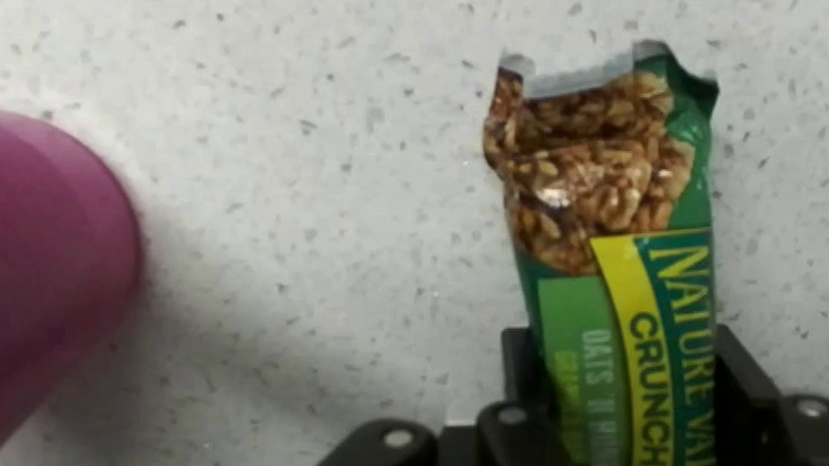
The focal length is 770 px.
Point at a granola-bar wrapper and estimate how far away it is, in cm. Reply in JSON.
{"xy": [594, 132], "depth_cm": 14.0}
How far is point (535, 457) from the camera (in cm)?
11.1
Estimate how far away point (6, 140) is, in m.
0.143
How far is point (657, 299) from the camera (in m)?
0.143
